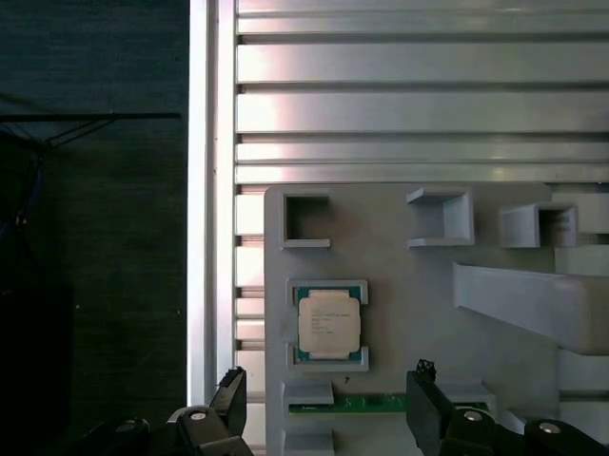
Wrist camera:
(1) Distance, the green memory stick at 352,404 to the cpu at 328,324?
Solution: 2.3 inches
(2) I want to know how far the green memory stick at 352,404 is from the camera.
Solution: 10.4 inches
(3) Could you estimate how far point 409,63 is from the camera?
Solution: 11.5 inches
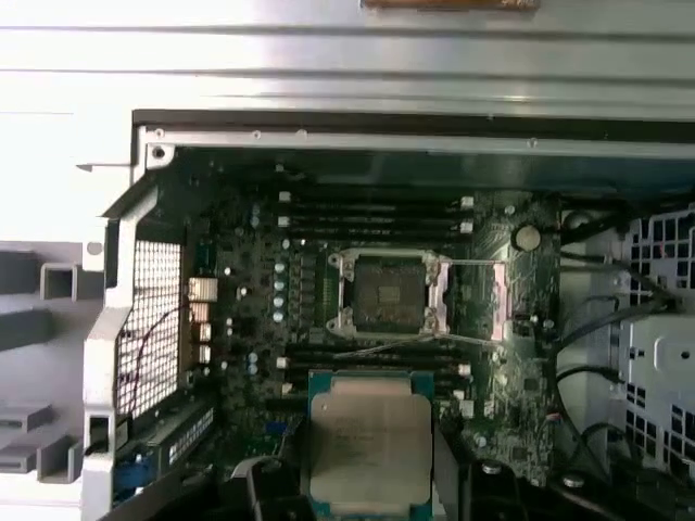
(4) Distance, the open socket at 389,294 to point 191,174?
Solution: 7.1 inches
(5) I want to know how far the cpu at 369,441 is from the camera.
Solution: 6.0 inches
(6) Could you estimate how far point 472,199 is from the camera?
Solution: 13.6 inches
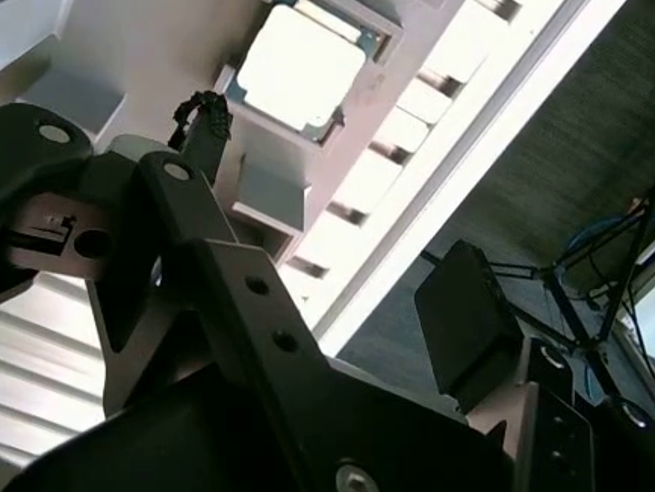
(7) Distance, point 608,235 to the cpu at 300,70?
Solution: 44.4 inches
(8) I want to know how far the cpu at 300,70 is from the camera.
Solution: 9.6 inches
(9) Could you estimate how far point 209,82 is from the camera?
Solution: 10.3 inches
